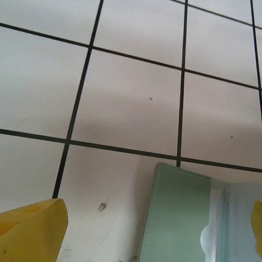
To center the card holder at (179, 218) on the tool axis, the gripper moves 18 mm to the right and 79 mm down.
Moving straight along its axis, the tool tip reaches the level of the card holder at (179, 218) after 66 mm.
